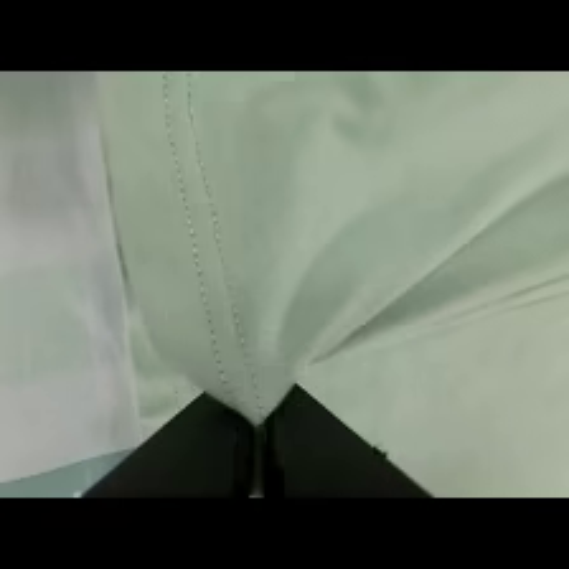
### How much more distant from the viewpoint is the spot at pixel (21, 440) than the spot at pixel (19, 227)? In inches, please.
1.3in

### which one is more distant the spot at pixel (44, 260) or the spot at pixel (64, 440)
The spot at pixel (64, 440)

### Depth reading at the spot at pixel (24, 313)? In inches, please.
7.9in

